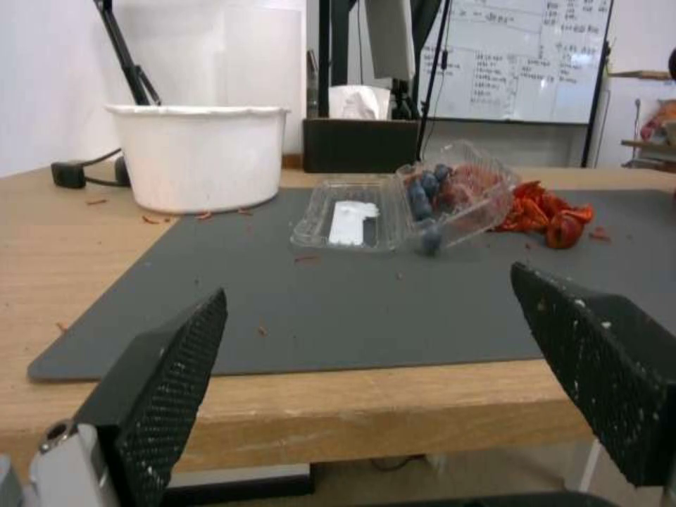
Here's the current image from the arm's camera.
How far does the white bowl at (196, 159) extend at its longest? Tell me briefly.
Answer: close to 18.5 cm
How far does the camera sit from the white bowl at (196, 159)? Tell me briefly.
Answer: Its depth is about 38.1 cm.
